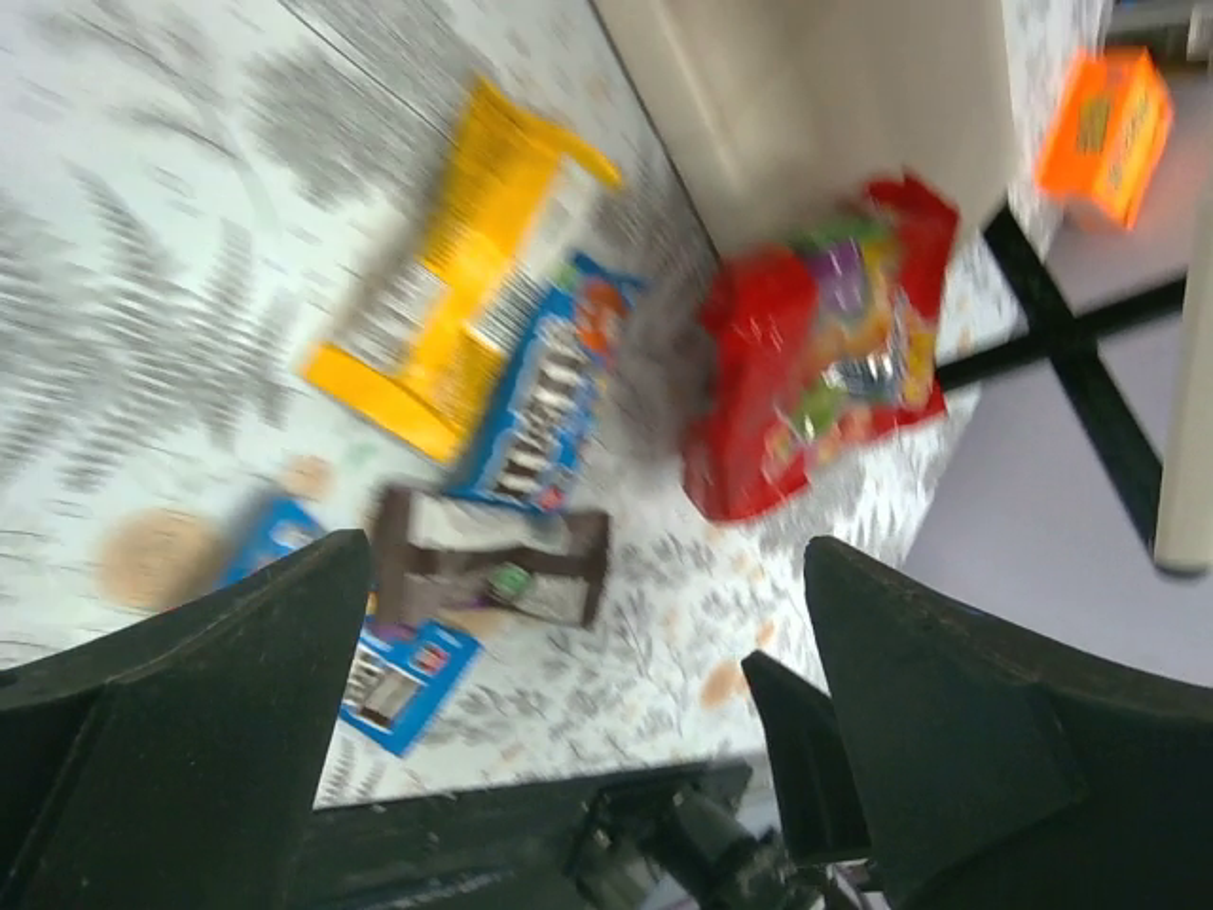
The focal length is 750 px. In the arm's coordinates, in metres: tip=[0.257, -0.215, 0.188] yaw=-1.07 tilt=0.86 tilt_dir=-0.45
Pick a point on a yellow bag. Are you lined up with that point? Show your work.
Yellow bag: at (419, 359)
Spot straight below the gripper: (262, 370)
Gap right in the picture ~ 0.051 m
Gap up in the picture ~ -0.002 m
Picture right, in the arm's axes = (cos(yaw), sin(yaw)) = (cos(-1.07), sin(-1.07)) = (0.480, -0.877)
Picture up, in the arm's axes = (-sin(yaw), cos(yaw)) = (0.877, 0.480)
Move = gap right * picture right + gap up * picture up = 0.051 * (0.480, -0.877) + (-0.002) * (0.877, 0.480) = (0.023, -0.046) m
New position = tip + move = (0.257, -0.215) + (0.023, -0.046) = (0.280, -0.261) m
Length of the move = sqrt(0.023**2 + (-0.046)**2) = 0.051 m
Lined up (within 0.02 m)? 0.051 >= 0.02, so no
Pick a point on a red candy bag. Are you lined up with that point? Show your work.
Red candy bag: at (823, 321)
Spot straight below the gripper: (262, 370)
Gap right in the picture ~ 0.217 m
Gap up in the picture ~ -0.001 m
Picture right, in the arm's axes = (cos(yaw), sin(yaw)) = (cos(-1.07), sin(-1.07)) = (0.480, -0.877)
Picture up, in the arm's axes = (-sin(yaw), cos(yaw)) = (0.877, 0.480)
Move = gap right * picture right + gap up * picture up = 0.217 * (0.480, -0.877) + (-0.001) * (0.877, 0.480) = (0.103, -0.191) m
New position = tip + move = (0.257, -0.215) + (0.103, -0.191) = (0.360, -0.406) m
Length of the move = sqrt(0.103**2 + (-0.191)**2) = 0.217 m
Lined up (within 0.02 m)? 0.217 >= 0.02, so no
